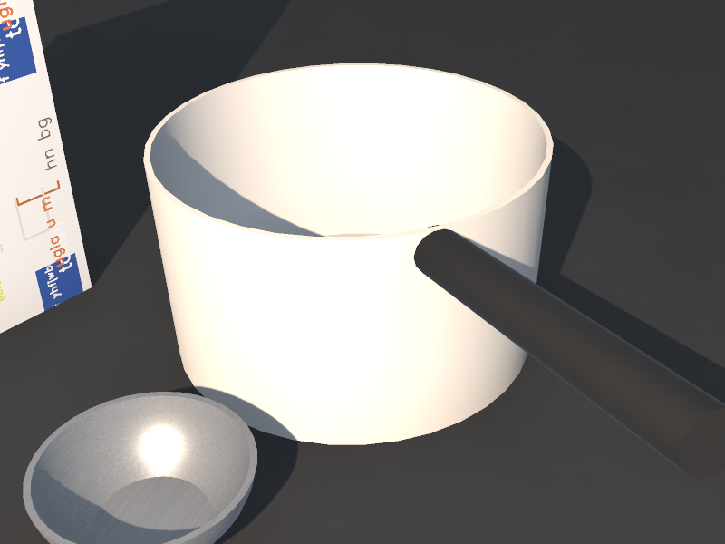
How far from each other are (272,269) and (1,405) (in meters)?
0.179

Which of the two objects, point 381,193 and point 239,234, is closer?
point 239,234

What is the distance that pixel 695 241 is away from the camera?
61.3cm

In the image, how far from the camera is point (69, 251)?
561 millimetres

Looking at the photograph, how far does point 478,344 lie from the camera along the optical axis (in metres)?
0.456

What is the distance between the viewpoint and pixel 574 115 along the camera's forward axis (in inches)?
30.62

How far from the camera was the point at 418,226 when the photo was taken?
0.610m

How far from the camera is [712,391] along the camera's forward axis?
492mm

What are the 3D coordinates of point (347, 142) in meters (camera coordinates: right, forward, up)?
(-0.009, 0.590, 0.078)

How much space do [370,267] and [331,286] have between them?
0.062 feet

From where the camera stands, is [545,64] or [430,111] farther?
[545,64]

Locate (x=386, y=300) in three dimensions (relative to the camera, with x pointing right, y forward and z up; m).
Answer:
(0.010, 0.418, -0.012)

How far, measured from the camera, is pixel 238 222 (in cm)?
58.4

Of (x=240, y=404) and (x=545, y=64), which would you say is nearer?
(x=240, y=404)

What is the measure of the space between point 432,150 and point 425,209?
4.1 centimetres

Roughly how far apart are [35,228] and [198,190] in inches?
3.60

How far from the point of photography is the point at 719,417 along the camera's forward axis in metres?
0.264
